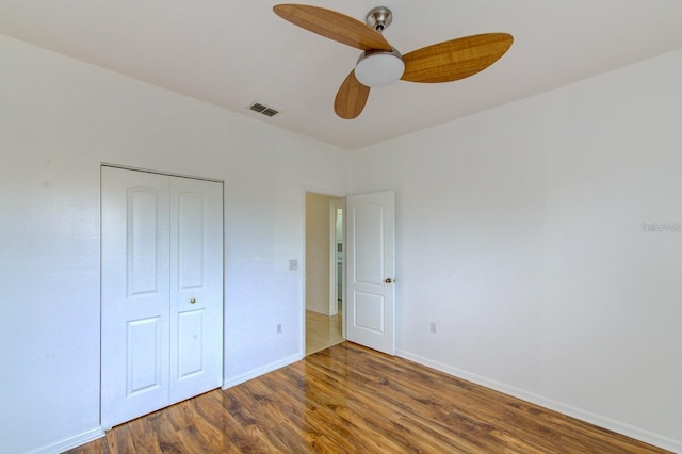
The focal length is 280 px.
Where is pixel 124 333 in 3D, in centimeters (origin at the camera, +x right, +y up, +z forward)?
(-171, -83, 223)

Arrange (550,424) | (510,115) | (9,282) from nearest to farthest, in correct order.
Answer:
(9,282)
(550,424)
(510,115)

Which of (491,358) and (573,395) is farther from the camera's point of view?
(491,358)

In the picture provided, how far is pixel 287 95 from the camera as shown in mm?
2549

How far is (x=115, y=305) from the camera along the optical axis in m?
2.19

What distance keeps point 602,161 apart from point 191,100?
355 centimetres

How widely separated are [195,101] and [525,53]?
2.73 metres

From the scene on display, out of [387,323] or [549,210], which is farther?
[387,323]

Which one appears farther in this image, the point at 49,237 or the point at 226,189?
the point at 226,189

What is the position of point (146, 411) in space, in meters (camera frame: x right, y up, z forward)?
(-1.60, -1.52, 2.32)

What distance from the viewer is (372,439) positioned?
206cm

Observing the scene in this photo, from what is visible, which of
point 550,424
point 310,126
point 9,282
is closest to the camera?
point 9,282

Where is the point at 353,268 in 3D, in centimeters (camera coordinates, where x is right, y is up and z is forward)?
(17, -58, 397)

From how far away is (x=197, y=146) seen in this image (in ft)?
8.71

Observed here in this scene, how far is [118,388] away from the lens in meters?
2.19

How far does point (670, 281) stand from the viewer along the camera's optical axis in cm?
199

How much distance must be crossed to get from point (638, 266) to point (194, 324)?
3.64 metres

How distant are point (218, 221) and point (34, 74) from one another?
1.56 m

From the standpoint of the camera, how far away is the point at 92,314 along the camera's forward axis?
82.0 inches

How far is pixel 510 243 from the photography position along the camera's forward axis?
8.87 feet

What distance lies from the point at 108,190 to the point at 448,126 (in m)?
3.24

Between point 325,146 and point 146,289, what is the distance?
257 centimetres

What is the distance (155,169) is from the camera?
2398 millimetres
